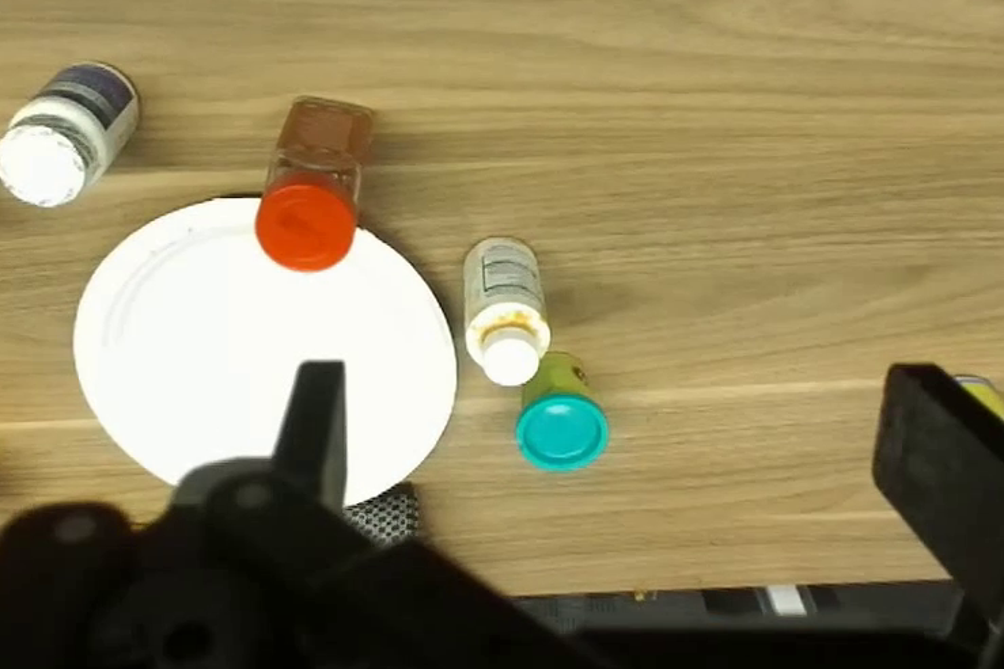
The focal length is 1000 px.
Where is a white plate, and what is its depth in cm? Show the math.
Location: (203, 323)
Edge pixels: (75, 327), (456, 368)
Size in the image = √((456 − 75)² + (368 − 327)²) = 383 px
True size ≈ 21.6 cm
Depth = focal length × true size / size in the image = 1000 × 21.6 / 383 = 56.4 cm
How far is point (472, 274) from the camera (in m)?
0.53
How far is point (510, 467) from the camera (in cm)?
63.0
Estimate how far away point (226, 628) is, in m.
0.11
